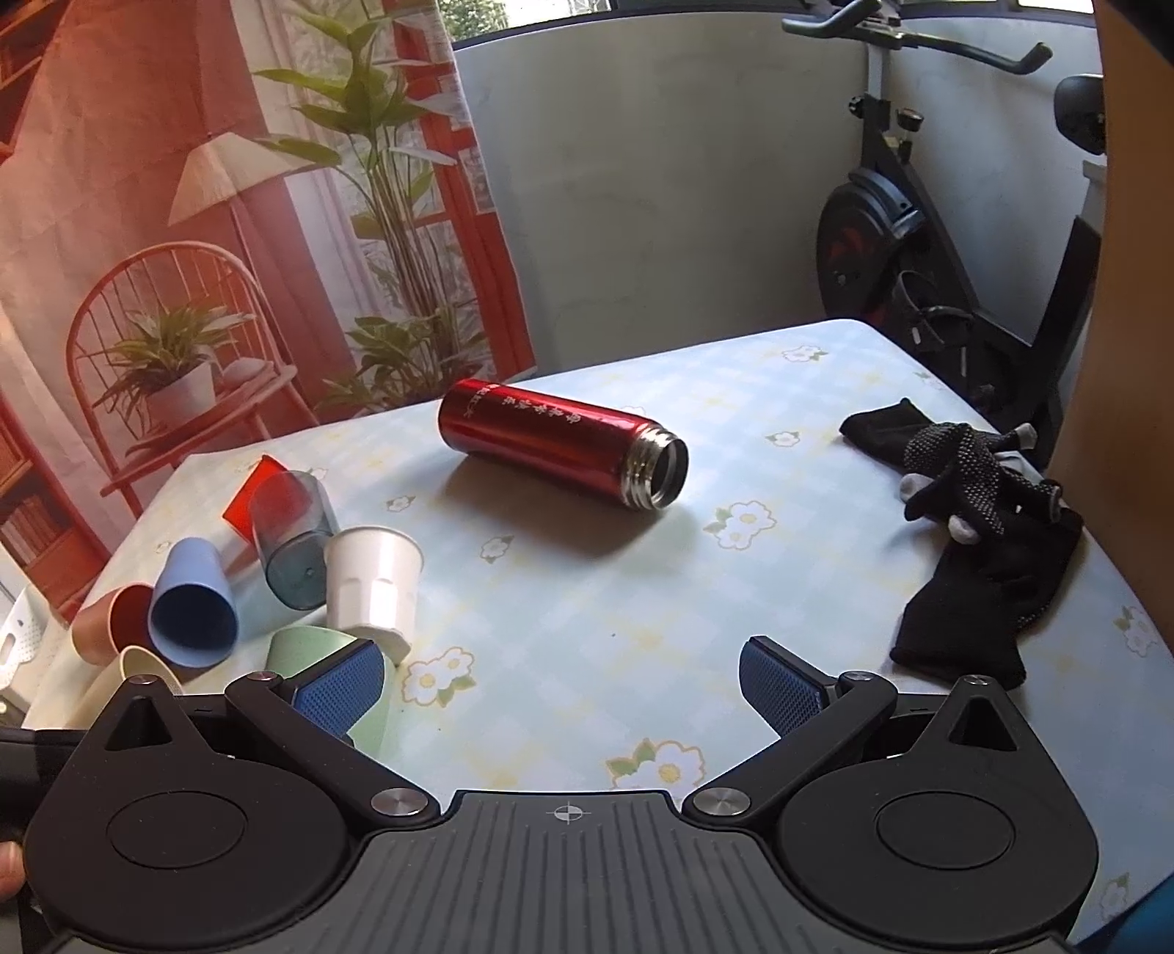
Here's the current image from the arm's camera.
Q1. Is pulling the white cup at pixel x=373, y=564 to the left in the photo a way to move it away from the red metal flask?
A1. Yes

Q2. Which side of the red metal flask, left or right, should a spoon go if it must sit between the red metal flask and the white cup at pixel x=373, y=564 in the picture?
A2. Left

